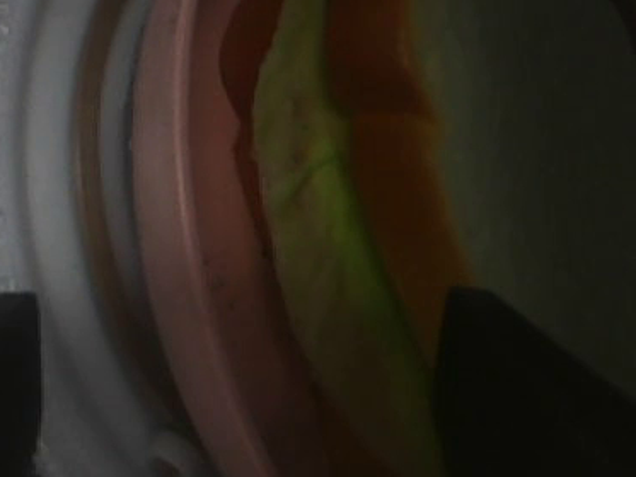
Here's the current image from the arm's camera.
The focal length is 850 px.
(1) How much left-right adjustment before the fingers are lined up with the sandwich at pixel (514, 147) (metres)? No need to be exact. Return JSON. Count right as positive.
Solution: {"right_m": 0.06}
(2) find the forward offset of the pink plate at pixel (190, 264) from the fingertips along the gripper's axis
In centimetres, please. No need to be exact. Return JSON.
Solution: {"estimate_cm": 3}
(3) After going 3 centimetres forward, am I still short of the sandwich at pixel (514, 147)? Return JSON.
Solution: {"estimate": true}
